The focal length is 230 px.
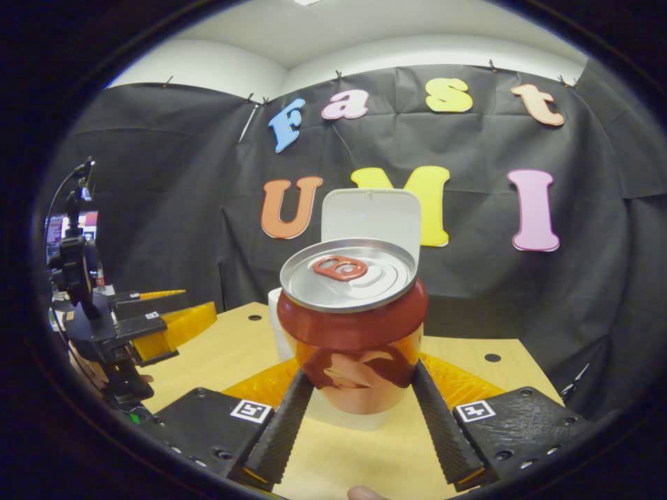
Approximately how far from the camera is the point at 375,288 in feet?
0.254

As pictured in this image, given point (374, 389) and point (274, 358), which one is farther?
point (274, 358)

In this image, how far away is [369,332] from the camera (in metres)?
0.072

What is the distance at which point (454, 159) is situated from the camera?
602 mm

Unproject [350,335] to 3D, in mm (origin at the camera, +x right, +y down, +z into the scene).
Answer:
(5, 34, 72)

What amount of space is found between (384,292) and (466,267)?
0.642 m

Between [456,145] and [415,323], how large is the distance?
2.563ft

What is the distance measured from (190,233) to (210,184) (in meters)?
0.305

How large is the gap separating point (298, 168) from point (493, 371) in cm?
110.2

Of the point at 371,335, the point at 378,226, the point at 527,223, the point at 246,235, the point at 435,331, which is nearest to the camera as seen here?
the point at 371,335

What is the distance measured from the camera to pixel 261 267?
38.77 inches

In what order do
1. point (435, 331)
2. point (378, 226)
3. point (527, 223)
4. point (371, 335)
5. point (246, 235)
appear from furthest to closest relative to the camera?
point (246, 235), point (435, 331), point (527, 223), point (378, 226), point (371, 335)

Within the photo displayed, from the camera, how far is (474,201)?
0.574 meters

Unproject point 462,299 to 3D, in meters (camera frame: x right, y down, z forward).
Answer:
(0.399, 0.176, 0.592)

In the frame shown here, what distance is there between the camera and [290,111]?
97.1 cm

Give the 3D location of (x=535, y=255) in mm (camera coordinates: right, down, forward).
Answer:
(598, 10, 459)

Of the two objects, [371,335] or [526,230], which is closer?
[371,335]

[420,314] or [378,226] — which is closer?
[420,314]

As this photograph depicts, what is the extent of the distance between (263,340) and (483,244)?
2.520 feet

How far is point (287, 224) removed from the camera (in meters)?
0.923

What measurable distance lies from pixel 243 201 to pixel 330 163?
49.6cm

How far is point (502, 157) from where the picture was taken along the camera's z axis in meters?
0.511

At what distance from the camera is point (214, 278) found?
107.6 cm
